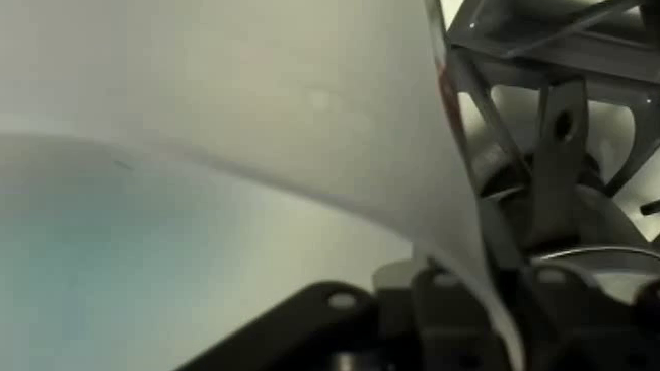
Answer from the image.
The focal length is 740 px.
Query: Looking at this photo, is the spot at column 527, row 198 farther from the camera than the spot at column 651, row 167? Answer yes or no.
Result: No.
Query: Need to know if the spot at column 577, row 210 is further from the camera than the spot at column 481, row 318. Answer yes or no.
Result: Yes.
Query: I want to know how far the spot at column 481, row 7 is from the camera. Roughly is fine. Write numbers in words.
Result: Fourteen inches.
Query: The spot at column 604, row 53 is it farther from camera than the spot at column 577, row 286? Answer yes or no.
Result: Yes.
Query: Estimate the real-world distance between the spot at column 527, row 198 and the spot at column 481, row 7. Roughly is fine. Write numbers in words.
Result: Four inches.
